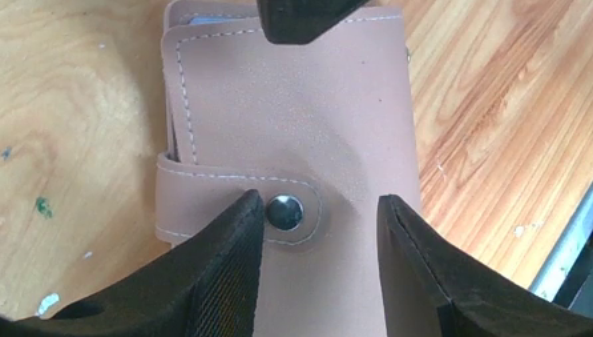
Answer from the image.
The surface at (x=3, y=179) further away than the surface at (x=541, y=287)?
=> No.
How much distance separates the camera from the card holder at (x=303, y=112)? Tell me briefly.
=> Somewhere near 15.9 centimeters.
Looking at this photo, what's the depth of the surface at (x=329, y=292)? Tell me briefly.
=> 16.7 centimeters or so.
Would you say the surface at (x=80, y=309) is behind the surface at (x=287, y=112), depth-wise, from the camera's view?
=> No.
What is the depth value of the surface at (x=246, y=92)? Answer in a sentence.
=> It's roughly 15.3 centimeters from the lens.
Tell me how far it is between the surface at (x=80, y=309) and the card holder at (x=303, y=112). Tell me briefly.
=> ~9.3 centimeters
